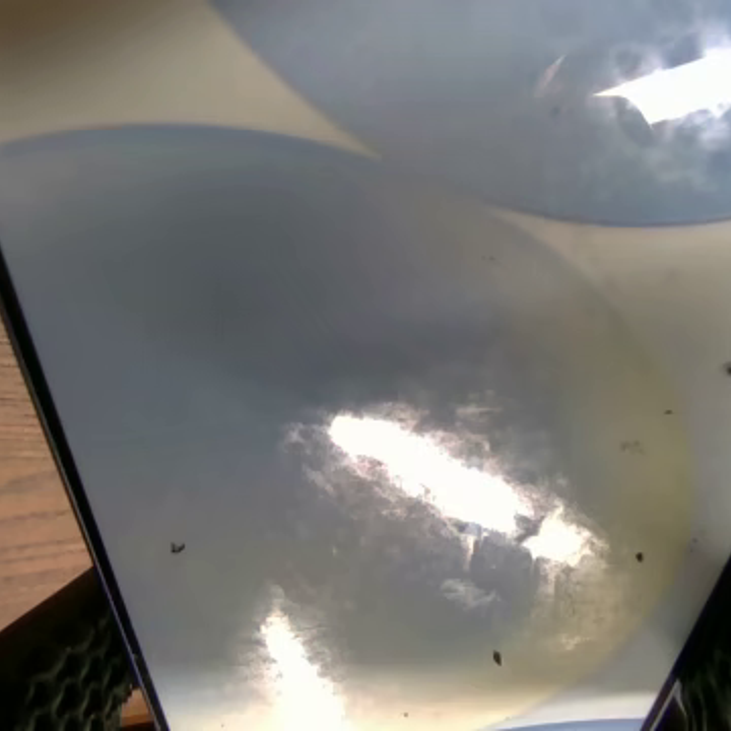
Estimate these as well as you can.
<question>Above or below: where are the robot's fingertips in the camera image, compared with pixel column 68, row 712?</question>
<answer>Above</answer>
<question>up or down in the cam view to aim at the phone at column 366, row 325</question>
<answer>Up</answer>
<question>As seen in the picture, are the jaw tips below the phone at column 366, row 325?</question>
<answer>Yes</answer>
